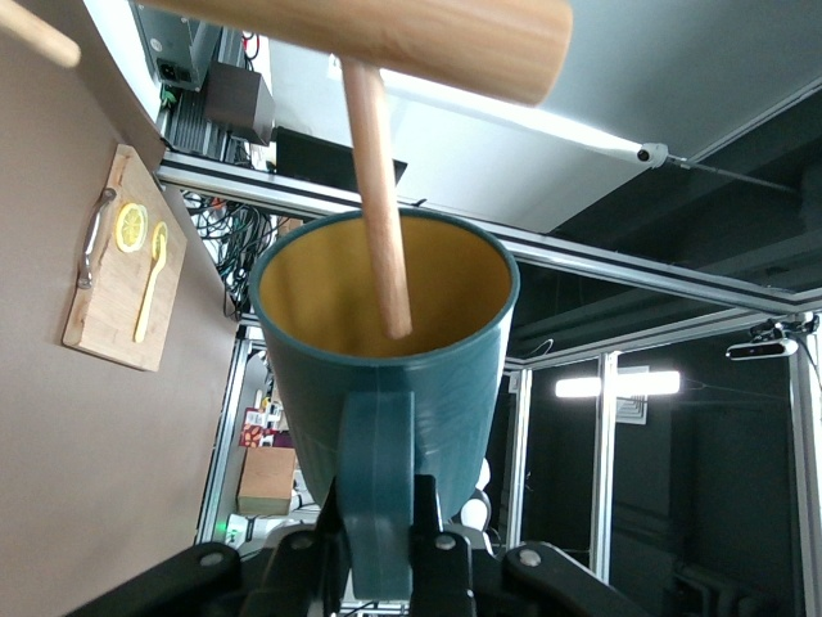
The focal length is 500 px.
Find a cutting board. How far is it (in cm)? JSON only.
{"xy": [104, 314], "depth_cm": 57.8}
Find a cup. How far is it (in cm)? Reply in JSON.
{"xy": [383, 410], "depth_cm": 12.5}
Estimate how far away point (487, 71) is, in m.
0.112
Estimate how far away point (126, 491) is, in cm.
84.3
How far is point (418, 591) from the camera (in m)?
0.092
